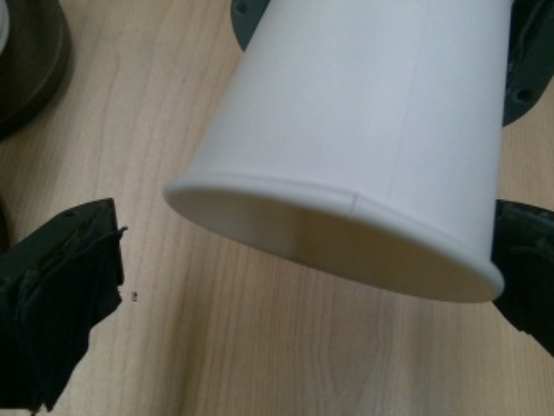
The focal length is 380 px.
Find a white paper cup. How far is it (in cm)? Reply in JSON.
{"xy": [341, 175], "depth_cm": 5.4}
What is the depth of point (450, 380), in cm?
16.4
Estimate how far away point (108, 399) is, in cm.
14.4
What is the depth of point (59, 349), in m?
0.07
